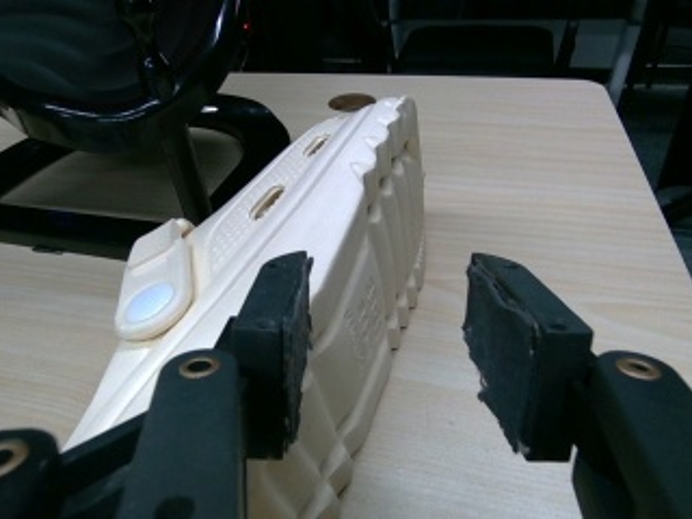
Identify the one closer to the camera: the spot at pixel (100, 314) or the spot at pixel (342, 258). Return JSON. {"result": "spot at pixel (342, 258)"}
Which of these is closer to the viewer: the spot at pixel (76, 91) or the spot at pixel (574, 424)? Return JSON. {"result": "spot at pixel (574, 424)"}
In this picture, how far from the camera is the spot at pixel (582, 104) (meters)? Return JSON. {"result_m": 0.446}
